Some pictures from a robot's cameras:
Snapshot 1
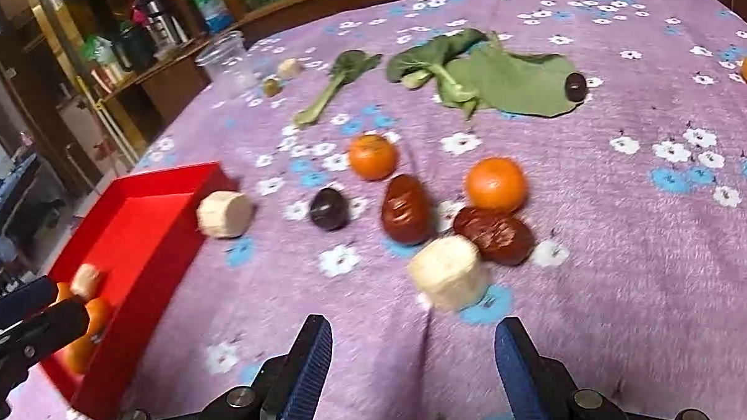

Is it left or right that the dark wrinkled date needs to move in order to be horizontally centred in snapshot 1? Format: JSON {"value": "left"}
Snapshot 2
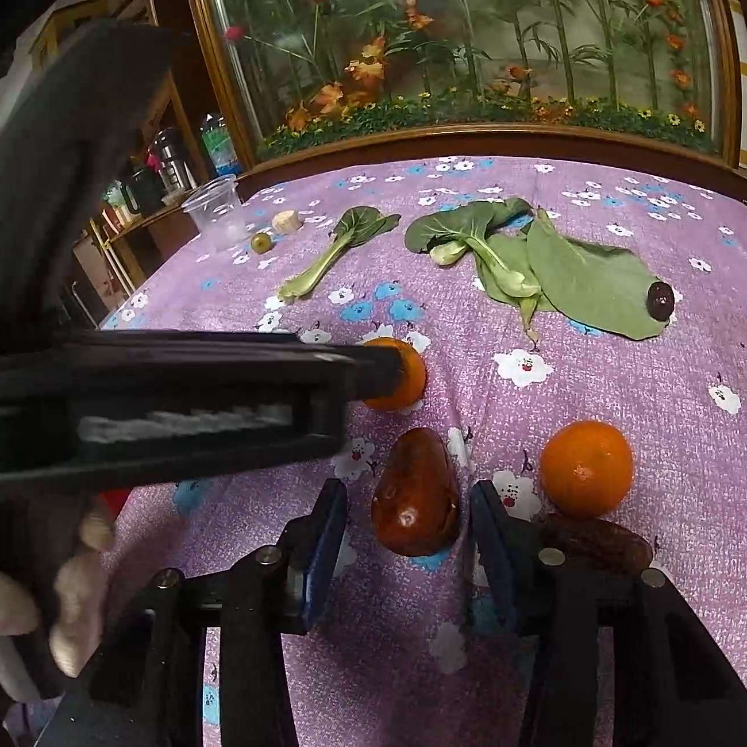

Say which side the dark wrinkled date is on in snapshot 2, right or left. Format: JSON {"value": "right"}
